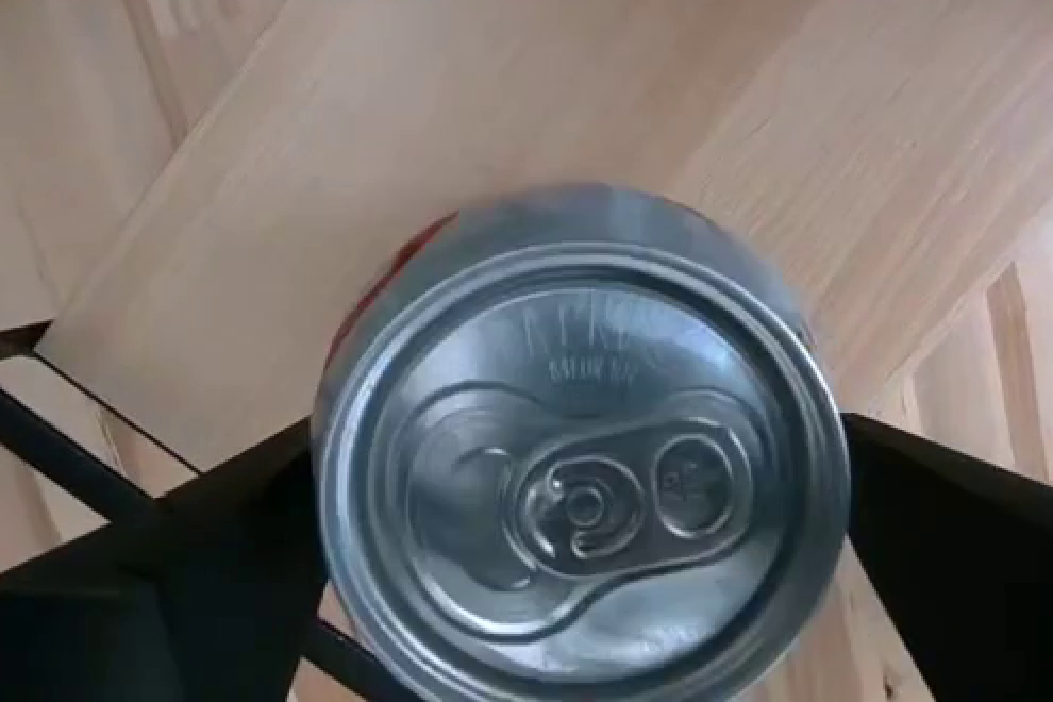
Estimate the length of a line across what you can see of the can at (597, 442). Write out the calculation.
Physical size ≈ 6.2 cm
Edges: (315, 442), (843, 442)
Size in pixels = 843 - 315 = 528 px
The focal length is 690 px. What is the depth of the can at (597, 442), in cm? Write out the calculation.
Distance = focal length * physical size / size in pixels = 690 * 6.2 / 528 = 8.1 cm
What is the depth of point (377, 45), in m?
0.181
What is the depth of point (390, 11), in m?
0.179
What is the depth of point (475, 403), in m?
0.080
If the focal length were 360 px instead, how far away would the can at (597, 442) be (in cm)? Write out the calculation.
Distance = focal length * physical size / size in pixels = 360 * 6.2 / 528 = 4.2 cm
